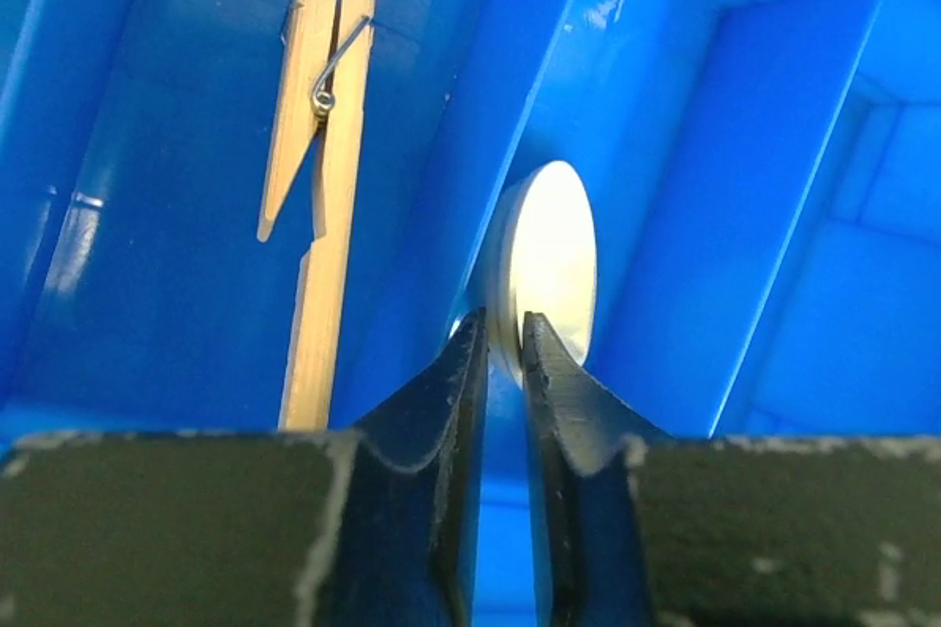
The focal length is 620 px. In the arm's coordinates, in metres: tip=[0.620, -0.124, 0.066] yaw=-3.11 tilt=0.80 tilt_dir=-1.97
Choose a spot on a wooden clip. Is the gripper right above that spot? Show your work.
Wooden clip: at (327, 30)
Going straight down, the gripper lands at: (503, 326)
Gap right in the picture ~ -0.037 m
Gap up in the picture ~ 0.067 m
Picture right, in the arm's axes = (cos(yaw), sin(yaw)) = (cos(-3.11), sin(-3.11)) = (-1.000, -0.032)
Picture up, in the arm's axes = (-sin(yaw), cos(yaw)) = (0.032, -1.000)
Move = gap right * picture right + gap up * picture up = -0.037 * (-1.000, -0.032) + 0.067 * (0.032, -1.000) = (0.039, -0.066) m
New position = tip + move = (0.620, -0.124) + (0.039, -0.066) = (0.659, -0.190) m
Length of the move = sqrt(0.039**2 + (-0.066)**2) = 0.077 m
Lined up (within 0.02 m)? 0.077 >= 0.02, so no
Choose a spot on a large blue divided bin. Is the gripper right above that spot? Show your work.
Large blue divided bin: at (763, 54)
Going straight down, the gripper lands at: (503, 326)
Gap right in the picture ~ 0.089 m
Gap up in the picture ~ 0.069 m
Picture right, in the arm's axes = (cos(yaw), sin(yaw)) = (cos(-3.11), sin(-3.11)) = (-1.000, -0.032)
Picture up, in the arm's axes = (-sin(yaw), cos(yaw)) = (0.032, -1.000)
Move = gap right * picture right + gap up * picture up = 0.089 * (-1.000, -0.032) + 0.069 * (0.032, -1.000) = (-0.087, -0.072) m
New position = tip + move = (0.620, -0.124) + (-0.087, -0.072) = (0.533, -0.196) m
Length of the move = sqrt((-0.087)**2 + (-0.072)**2) = 0.113 m
Lined up (within 0.02 m)? 0.113 >= 0.02, so no
